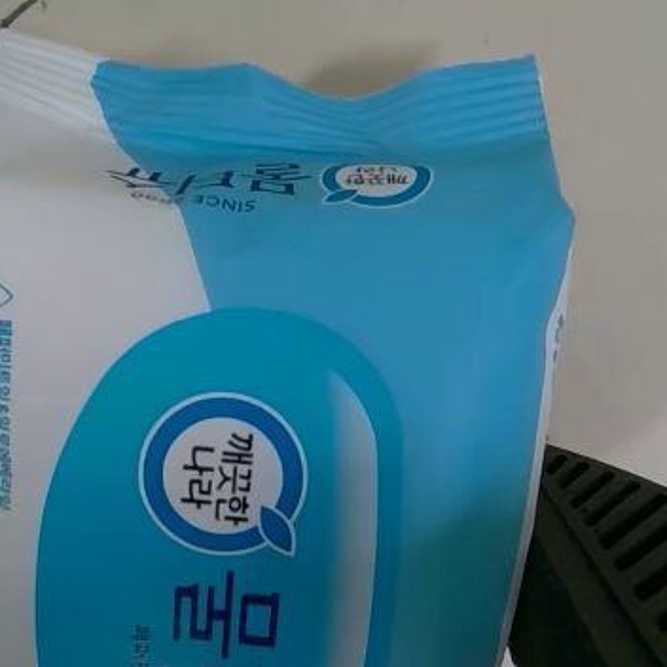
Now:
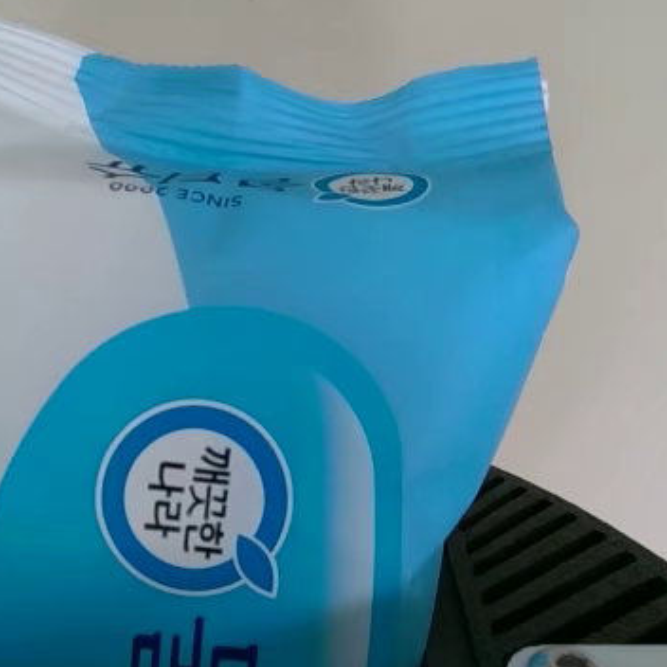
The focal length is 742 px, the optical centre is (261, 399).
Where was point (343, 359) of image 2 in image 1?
moved
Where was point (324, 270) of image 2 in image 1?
moved
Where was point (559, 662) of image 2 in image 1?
on the gripper
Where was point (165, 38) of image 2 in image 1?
out of view
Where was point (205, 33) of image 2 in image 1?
out of view
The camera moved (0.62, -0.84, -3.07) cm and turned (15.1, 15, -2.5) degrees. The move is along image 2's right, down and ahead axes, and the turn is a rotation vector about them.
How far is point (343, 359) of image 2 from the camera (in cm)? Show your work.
Same point in image 1: it moved, so can't triangulate
Estimated depth ≈ 8.0 cm
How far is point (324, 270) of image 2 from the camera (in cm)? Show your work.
Same point in image 1: it moved, so can't triangulate
Estimated depth ≈ 8.0 cm
